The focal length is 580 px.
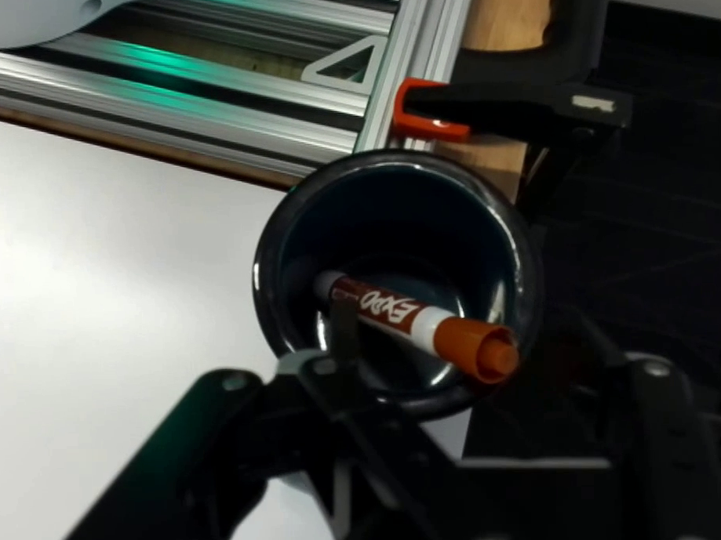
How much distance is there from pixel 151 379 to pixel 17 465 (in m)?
0.072

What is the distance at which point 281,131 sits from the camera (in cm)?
29.1

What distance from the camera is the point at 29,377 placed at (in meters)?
0.285

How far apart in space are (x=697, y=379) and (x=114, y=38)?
3.532 ft

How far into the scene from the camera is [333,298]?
25.5 cm

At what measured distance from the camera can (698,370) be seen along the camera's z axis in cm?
104.3

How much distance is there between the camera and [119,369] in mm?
286

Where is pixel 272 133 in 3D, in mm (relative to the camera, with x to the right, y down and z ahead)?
(-45, -69, 290)

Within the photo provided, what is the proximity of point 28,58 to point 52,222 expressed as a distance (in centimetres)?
8.8

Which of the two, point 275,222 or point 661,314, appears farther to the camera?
point 661,314

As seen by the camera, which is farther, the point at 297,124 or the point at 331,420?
the point at 297,124

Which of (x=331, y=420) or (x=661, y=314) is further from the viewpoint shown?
(x=661, y=314)

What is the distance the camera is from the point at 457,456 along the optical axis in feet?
0.901

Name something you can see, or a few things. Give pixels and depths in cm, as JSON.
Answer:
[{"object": "marker", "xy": [390, 309], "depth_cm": 22.0}, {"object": "black clamp", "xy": [515, 106], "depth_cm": 26.1}]

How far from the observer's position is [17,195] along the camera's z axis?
318 mm

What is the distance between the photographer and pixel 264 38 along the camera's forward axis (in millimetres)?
331

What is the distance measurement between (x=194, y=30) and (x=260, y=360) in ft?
0.656

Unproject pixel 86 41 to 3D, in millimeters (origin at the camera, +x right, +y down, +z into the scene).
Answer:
(-148, -124, 309)
